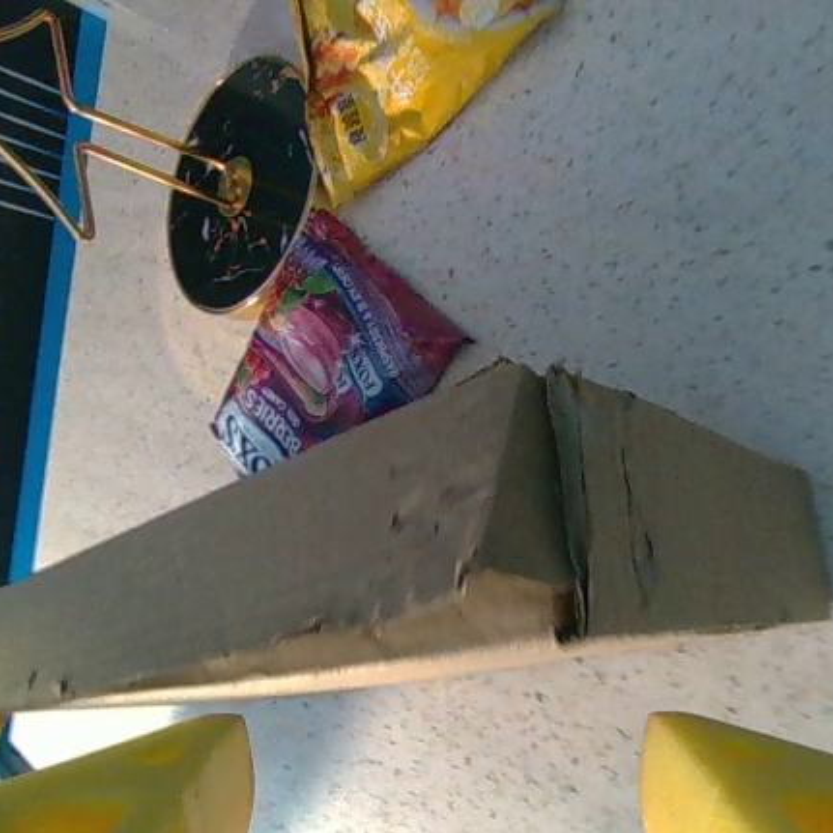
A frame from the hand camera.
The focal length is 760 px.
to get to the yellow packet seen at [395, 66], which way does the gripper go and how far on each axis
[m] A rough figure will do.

0.02 to the left; 0.09 up; 0.35 forward

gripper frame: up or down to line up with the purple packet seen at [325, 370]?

down

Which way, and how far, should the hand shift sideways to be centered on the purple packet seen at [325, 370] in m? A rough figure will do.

0.06 to the left

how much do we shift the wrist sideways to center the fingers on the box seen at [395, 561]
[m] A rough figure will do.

0.01 to the left

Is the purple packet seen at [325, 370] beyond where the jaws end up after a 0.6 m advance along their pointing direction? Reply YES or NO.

NO

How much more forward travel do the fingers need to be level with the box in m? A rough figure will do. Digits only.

0.05

